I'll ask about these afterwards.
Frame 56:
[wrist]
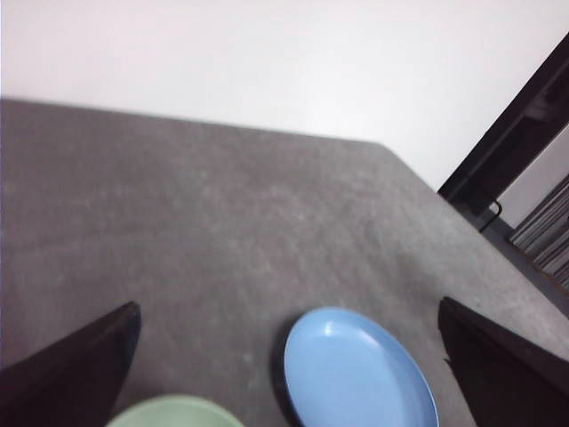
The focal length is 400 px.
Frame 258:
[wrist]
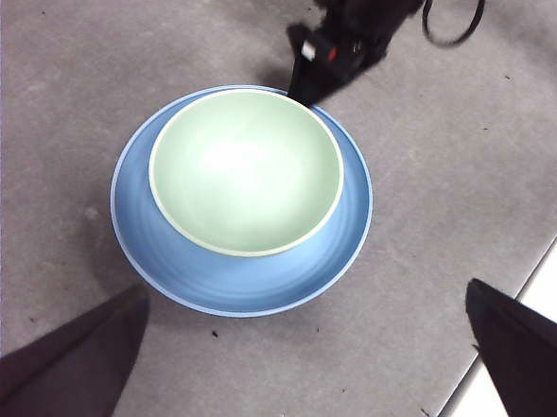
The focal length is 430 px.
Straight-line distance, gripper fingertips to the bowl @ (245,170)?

The gap from the gripper tips to the bowl @ (245,170) is around 230 millimetres.

